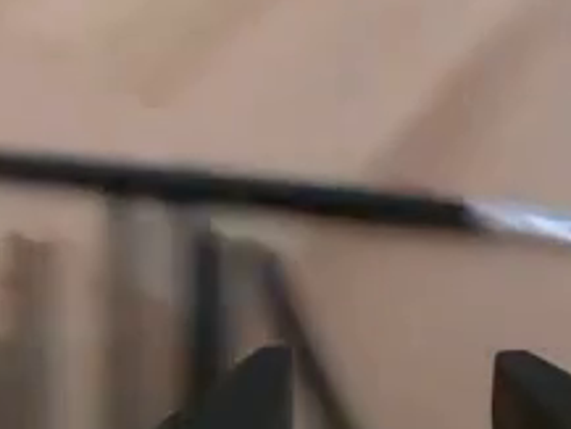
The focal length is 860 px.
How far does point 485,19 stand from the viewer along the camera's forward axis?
0.672ft

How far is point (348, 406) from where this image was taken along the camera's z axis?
145 millimetres

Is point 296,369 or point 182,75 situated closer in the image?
point 296,369

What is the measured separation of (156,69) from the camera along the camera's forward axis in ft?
0.621

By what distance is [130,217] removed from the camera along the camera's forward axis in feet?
0.543

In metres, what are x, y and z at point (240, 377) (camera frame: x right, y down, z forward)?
(-0.005, 0.018, 0.092)

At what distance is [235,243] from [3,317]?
0.142 feet

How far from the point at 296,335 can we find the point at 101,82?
0.073m

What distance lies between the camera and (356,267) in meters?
0.162

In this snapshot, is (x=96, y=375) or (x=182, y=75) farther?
(x=182, y=75)

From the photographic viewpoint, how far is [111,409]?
5.62 inches

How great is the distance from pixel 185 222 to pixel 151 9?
0.062m

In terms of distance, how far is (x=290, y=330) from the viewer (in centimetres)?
15.3

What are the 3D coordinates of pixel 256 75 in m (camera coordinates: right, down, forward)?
(-0.006, -0.031, 0.190)

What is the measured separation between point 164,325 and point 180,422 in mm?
73

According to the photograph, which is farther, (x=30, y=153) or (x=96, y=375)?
(x=30, y=153)

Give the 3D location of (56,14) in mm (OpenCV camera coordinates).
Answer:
(-52, -45, 198)

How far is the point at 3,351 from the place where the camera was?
5.82 inches

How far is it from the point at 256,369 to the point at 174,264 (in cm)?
6.8

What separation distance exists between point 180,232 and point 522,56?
0.092m

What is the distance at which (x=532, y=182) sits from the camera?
6.92 inches
